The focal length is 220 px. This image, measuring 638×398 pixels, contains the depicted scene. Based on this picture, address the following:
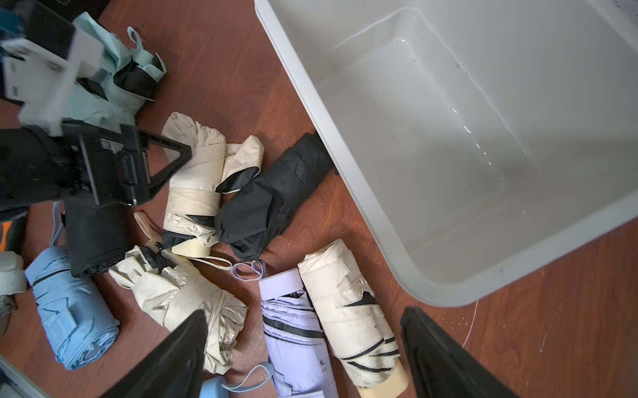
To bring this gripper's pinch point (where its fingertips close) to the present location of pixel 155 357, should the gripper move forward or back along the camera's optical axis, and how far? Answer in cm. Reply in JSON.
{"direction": "back", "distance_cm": 2.5}

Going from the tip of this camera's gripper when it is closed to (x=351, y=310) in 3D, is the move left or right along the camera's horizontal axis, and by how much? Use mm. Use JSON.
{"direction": "right", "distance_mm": 42}

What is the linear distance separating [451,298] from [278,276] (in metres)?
0.17

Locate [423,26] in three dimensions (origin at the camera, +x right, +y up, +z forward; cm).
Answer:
(15.0, 21.0, 29.5)

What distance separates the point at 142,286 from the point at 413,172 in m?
0.35

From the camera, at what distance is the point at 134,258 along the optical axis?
0.27 m

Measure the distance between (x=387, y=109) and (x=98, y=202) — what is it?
332 mm

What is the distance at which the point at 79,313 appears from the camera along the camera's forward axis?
0.916ft

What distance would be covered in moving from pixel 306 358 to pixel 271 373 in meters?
0.05

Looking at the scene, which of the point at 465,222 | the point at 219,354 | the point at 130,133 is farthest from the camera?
the point at 465,222

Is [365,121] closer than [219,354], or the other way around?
[219,354]

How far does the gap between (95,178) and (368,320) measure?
274mm

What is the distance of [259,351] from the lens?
0.904ft

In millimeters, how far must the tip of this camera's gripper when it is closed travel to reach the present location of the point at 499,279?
117

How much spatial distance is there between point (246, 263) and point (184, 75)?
11.71 inches

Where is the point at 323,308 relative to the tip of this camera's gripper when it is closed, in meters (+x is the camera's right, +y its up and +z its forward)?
(0.014, -0.061, 0.142)

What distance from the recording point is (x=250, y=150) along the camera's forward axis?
0.946 feet

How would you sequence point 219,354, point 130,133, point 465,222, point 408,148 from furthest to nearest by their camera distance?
point 408,148
point 465,222
point 219,354
point 130,133

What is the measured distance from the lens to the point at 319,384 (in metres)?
0.22

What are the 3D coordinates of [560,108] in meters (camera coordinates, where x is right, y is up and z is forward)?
(0.239, 0.078, 0.212)

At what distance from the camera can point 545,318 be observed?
0.24 metres

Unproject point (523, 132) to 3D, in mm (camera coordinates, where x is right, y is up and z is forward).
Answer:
(244, 69, 255)

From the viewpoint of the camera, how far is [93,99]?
0.954ft

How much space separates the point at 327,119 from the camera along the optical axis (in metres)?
0.16

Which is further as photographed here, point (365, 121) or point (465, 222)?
point (365, 121)

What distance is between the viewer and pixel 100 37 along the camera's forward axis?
0.991ft

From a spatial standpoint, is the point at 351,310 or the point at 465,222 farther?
the point at 465,222
